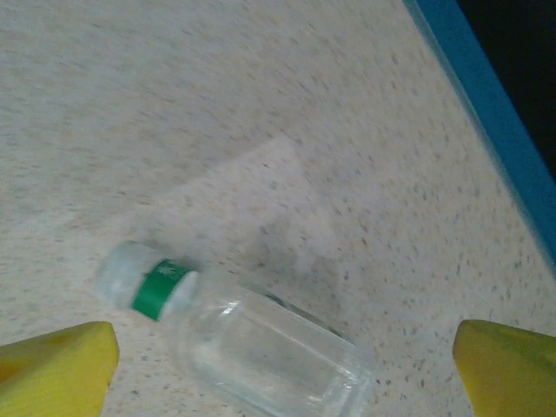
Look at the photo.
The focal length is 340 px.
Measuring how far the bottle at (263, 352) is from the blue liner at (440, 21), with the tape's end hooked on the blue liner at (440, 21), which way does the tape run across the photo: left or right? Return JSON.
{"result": "left"}
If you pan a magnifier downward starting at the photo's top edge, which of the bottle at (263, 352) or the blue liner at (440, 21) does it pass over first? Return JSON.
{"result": "the blue liner"}
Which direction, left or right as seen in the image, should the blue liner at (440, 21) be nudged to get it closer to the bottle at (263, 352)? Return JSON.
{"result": "left"}
